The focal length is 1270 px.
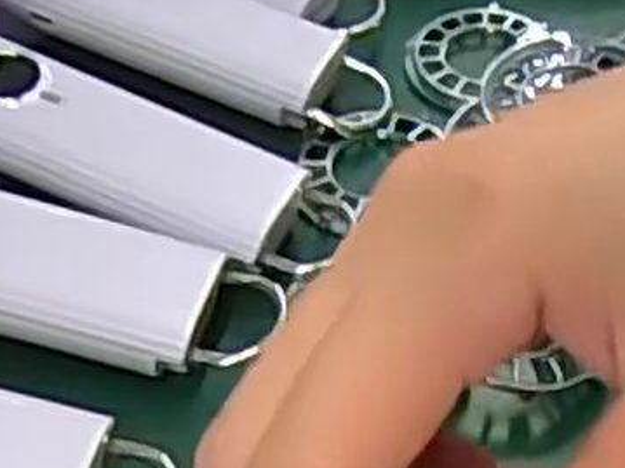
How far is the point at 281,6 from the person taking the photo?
1.528 ft

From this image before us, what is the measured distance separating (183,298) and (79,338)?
0.102ft

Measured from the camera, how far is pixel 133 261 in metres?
0.381

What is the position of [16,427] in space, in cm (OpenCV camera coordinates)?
(-7.5, 4.9, 34.2)

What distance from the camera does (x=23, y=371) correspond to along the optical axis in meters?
0.365

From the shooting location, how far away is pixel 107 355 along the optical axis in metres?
0.374

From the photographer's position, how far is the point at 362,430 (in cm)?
16.5

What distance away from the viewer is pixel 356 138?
44.2 centimetres

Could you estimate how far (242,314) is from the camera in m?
0.388

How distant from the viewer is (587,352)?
17.6 centimetres

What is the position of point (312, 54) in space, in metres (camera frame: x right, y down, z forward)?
(0.000, -0.065, 0.463)

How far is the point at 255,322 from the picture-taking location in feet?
1.270

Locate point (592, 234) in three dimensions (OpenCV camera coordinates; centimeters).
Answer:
(3.7, 0.0, 16.5)

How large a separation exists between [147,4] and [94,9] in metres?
0.018
